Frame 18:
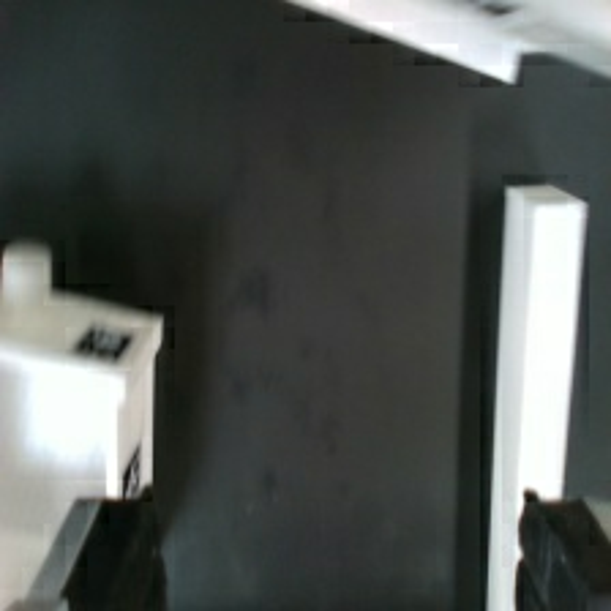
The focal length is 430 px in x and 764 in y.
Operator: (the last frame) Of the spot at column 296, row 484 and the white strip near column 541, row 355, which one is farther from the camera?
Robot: the spot at column 296, row 484
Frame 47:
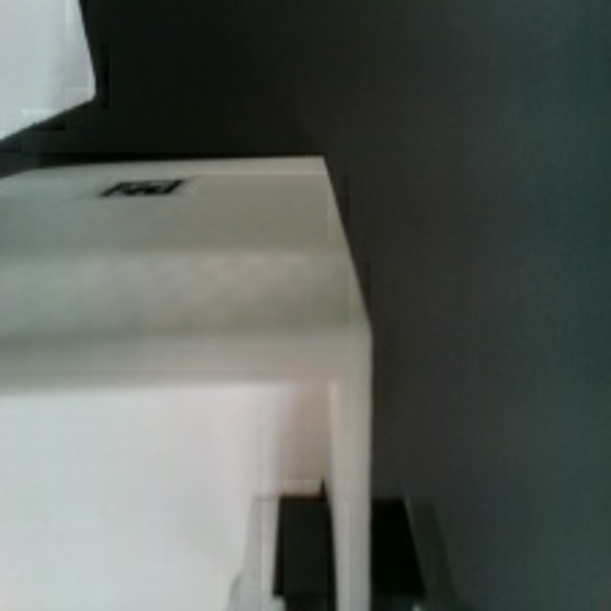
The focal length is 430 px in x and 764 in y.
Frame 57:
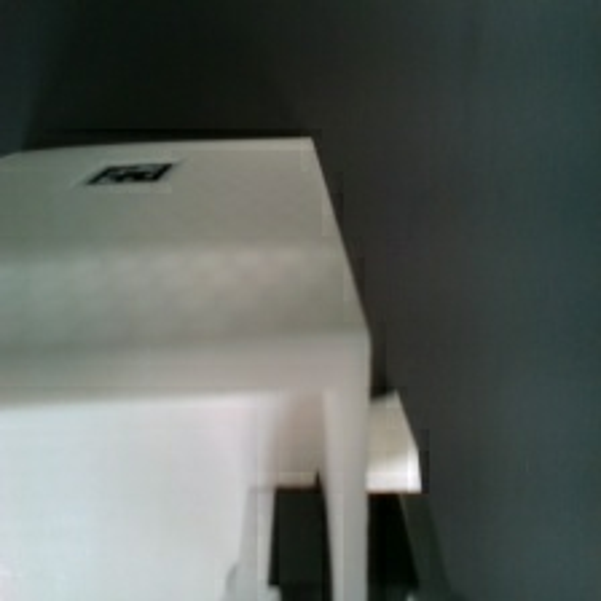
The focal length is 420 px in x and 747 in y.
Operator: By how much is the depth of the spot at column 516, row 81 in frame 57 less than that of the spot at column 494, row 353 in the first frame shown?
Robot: 5.4 centimeters
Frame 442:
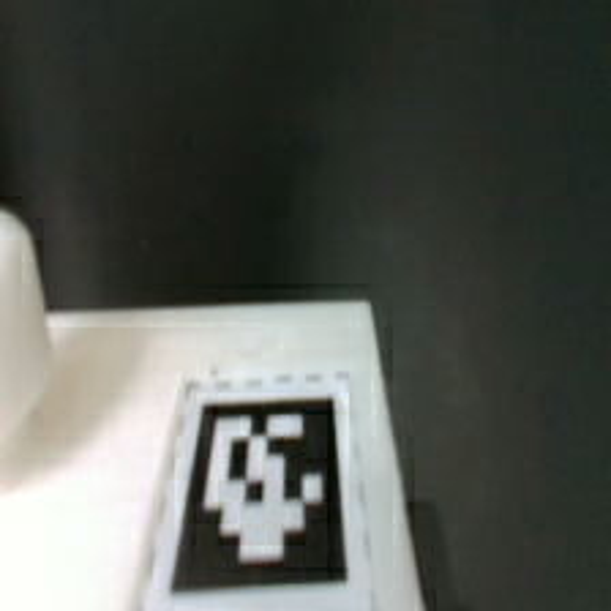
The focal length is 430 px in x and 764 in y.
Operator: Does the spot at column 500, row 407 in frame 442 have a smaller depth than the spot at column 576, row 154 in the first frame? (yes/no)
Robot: yes
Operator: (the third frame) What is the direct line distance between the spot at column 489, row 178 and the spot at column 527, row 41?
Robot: 3.2 centimeters
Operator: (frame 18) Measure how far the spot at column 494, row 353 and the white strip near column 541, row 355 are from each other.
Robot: 3.3 centimeters
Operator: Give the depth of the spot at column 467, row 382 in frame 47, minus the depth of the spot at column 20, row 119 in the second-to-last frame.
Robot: 3.2 centimeters
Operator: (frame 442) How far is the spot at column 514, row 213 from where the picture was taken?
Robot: 12.9 centimeters
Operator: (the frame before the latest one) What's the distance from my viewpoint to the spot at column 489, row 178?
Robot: 17.6 centimeters
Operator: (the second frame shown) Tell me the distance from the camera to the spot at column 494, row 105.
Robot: 17.6 centimeters
